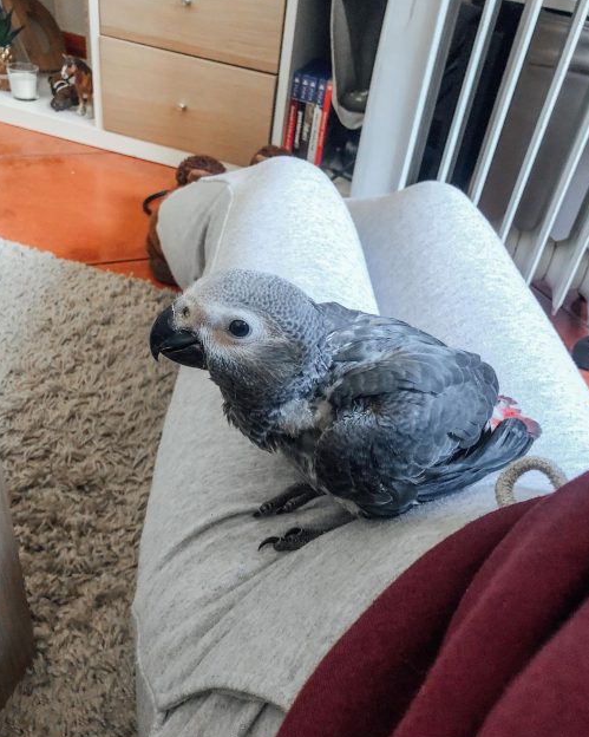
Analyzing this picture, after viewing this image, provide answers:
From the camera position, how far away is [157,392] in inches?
48.2

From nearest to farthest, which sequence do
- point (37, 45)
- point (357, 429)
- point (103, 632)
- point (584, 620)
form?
point (584, 620) → point (357, 429) → point (103, 632) → point (37, 45)

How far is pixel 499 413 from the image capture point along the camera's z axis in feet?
2.16

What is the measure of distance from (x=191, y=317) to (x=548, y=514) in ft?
1.19

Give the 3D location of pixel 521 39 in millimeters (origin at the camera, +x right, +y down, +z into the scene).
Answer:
(442, -641, 1203)

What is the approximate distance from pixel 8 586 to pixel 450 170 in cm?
124

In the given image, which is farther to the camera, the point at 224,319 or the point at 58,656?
the point at 58,656

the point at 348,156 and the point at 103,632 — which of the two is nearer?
the point at 103,632

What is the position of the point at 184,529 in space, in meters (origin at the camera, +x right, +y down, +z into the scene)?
(-0.11, 0.16, 0.60)

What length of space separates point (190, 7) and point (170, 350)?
4.87ft

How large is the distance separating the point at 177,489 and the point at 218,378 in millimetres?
136

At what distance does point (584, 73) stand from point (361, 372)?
1082 mm

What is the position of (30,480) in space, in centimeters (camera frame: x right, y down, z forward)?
(-44, 19, 103)

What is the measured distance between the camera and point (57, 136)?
2.09m

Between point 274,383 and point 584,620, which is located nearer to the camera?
point 584,620

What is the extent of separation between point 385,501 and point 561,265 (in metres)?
1.20

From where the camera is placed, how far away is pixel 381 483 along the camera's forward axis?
1.75ft

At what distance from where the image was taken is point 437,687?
324 millimetres

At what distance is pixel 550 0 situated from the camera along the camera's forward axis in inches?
49.3

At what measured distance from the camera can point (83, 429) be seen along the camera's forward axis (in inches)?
44.8

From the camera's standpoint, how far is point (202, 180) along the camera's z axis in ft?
3.88

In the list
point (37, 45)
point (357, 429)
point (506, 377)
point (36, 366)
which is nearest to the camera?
point (357, 429)

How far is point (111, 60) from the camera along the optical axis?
1871 mm
